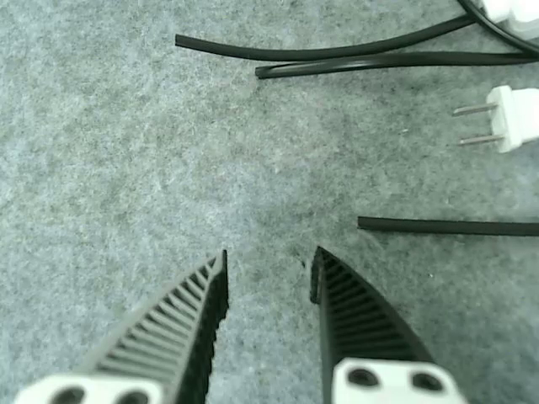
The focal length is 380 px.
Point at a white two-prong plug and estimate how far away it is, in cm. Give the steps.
Pixel: (514, 108)
Edge pixels: (496, 87), (496, 140)
Size in pixels = 140 − 87 = 53 px
True size ≈ 2.0 cm
Distance = focal length × true size / size in pixels = 380 × 2.0 / 53 = 14.3 cm
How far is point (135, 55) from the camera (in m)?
0.189
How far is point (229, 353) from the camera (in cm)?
15.4
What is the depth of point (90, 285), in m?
0.170
